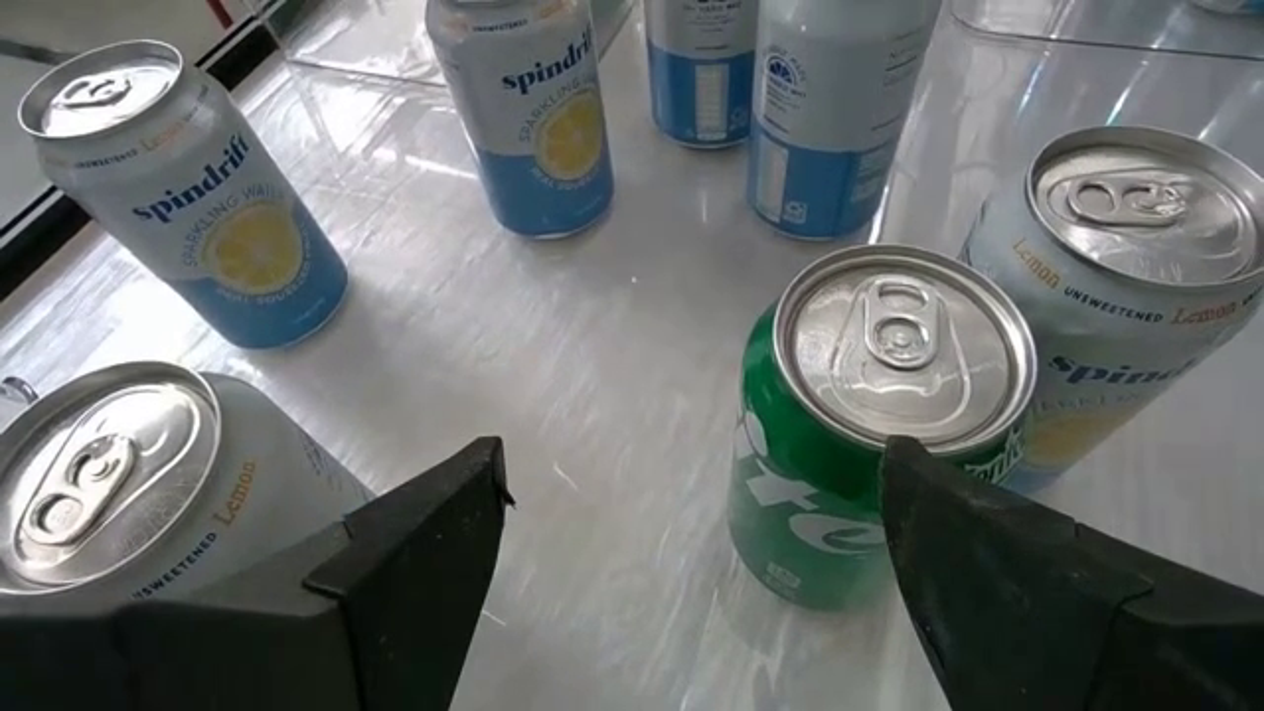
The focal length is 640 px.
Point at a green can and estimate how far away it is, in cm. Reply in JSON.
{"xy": [889, 346], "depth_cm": 14.0}
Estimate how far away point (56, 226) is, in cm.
36.7
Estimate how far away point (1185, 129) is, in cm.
34.4
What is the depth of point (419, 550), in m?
0.073
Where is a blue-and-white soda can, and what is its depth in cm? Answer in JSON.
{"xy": [840, 46], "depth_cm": 22.9}
